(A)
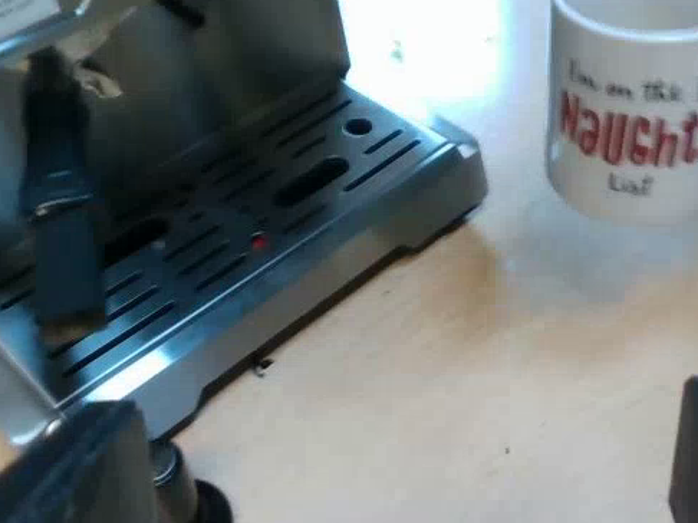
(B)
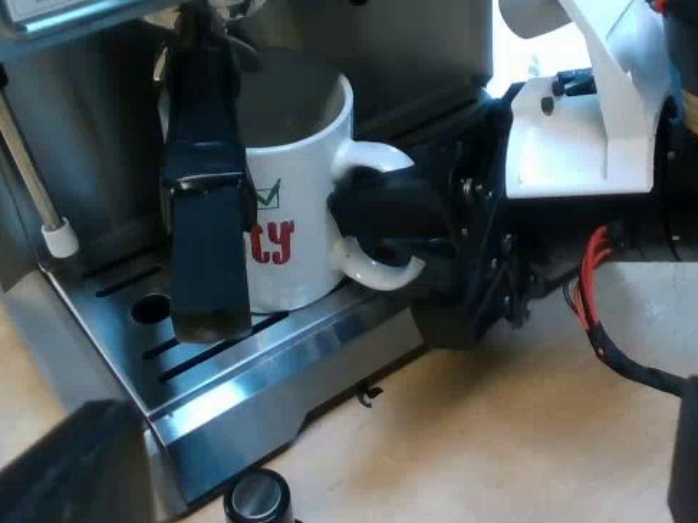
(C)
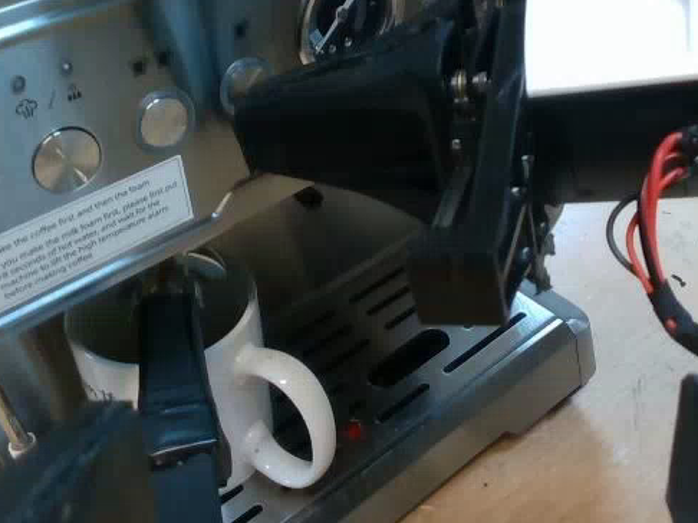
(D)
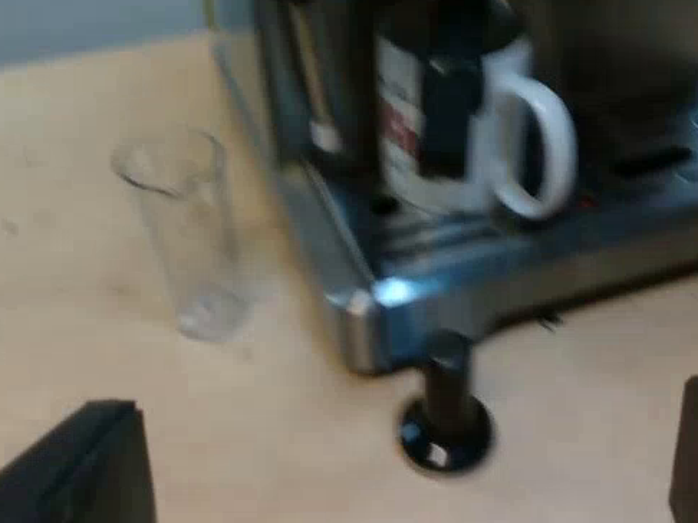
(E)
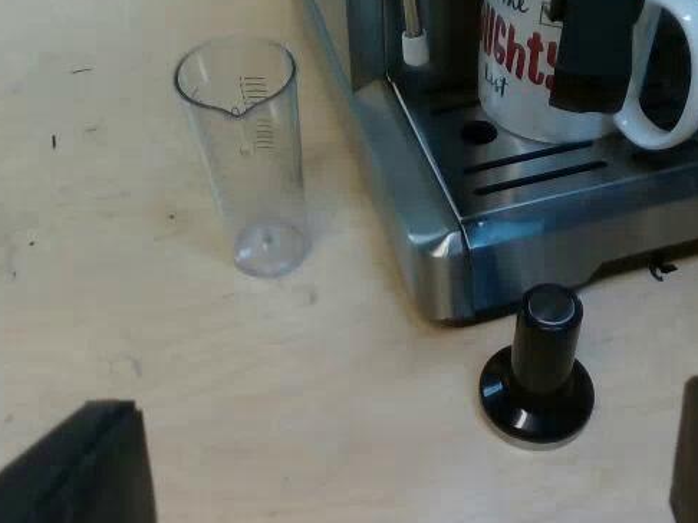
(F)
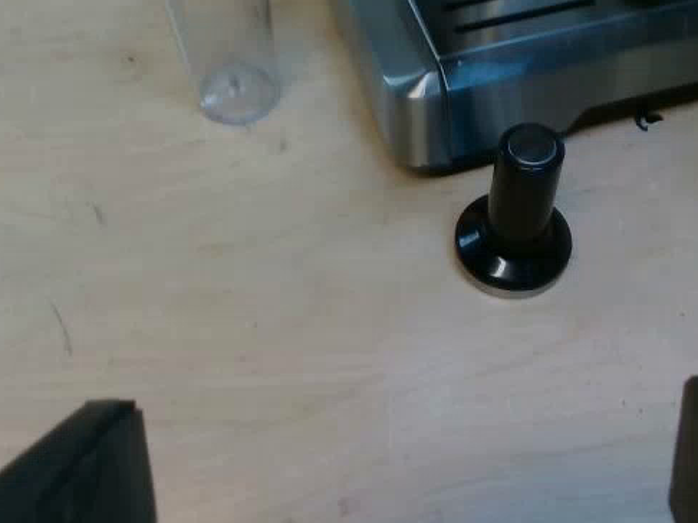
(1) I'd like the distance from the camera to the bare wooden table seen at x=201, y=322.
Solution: 36.2 centimetres
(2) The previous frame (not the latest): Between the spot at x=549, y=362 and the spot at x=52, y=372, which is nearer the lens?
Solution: the spot at x=549, y=362
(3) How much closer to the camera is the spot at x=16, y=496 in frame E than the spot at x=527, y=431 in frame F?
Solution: 24.0 centimetres
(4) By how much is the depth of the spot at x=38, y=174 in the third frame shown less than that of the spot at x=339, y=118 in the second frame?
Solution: 11.6 centimetres
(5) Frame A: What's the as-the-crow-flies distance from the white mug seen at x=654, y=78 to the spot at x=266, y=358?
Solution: 27.0 centimetres
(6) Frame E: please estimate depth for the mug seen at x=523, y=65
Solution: 38.8 centimetres
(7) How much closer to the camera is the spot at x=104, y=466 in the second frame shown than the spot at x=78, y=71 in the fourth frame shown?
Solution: 62.1 centimetres
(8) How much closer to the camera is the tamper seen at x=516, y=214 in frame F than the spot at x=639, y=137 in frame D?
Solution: 20.0 centimetres
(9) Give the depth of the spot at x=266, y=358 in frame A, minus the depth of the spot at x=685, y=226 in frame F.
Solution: 12.4 centimetres
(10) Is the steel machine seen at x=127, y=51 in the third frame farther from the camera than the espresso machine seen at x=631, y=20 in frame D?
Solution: no
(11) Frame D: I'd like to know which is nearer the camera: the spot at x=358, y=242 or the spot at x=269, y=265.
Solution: the spot at x=358, y=242
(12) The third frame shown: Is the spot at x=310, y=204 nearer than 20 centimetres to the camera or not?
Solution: no
